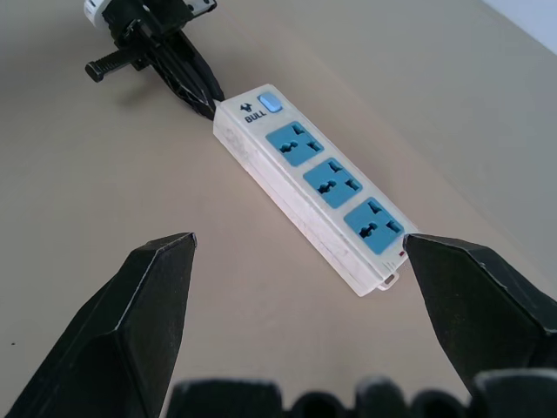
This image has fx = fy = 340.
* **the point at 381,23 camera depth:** 0.466 m
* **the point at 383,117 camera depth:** 0.365 m
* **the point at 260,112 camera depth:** 0.264 m
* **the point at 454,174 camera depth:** 0.351 m
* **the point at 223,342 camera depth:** 0.209 m
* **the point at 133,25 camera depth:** 0.249 m
